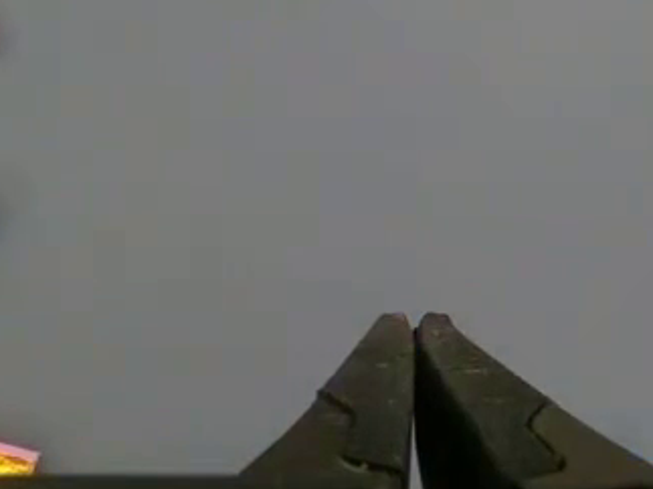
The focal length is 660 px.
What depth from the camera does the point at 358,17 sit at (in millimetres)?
261

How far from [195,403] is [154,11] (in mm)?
147

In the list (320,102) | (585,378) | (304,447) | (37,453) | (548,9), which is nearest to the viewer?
(304,447)

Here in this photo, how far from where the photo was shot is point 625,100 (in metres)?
0.264

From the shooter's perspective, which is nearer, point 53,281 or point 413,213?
point 53,281

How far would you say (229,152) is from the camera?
23.6 centimetres

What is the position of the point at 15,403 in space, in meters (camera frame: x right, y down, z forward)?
(-0.094, 0.048, 0.202)

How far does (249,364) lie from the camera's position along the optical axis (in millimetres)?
214

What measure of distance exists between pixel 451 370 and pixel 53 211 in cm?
17.8

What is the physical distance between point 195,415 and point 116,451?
0.98 inches

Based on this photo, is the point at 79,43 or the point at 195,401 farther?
the point at 79,43

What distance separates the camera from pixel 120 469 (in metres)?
0.200

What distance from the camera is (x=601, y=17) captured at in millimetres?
276

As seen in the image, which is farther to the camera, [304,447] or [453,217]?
[453,217]

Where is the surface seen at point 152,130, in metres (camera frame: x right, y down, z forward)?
(-0.062, -0.041, 0.235)

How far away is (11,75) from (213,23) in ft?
0.246

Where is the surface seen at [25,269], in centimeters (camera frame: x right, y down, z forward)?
(-9.7, 0.8, 21.5)

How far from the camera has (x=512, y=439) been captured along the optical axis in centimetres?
6.4

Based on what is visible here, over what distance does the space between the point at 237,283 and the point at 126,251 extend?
3.8 cm

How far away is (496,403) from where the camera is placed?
0.072 metres

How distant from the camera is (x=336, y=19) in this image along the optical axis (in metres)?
0.259

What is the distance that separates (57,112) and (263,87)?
0.241 feet

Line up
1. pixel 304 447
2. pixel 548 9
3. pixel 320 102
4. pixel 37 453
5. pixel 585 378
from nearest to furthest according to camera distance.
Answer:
pixel 304 447, pixel 37 453, pixel 585 378, pixel 320 102, pixel 548 9
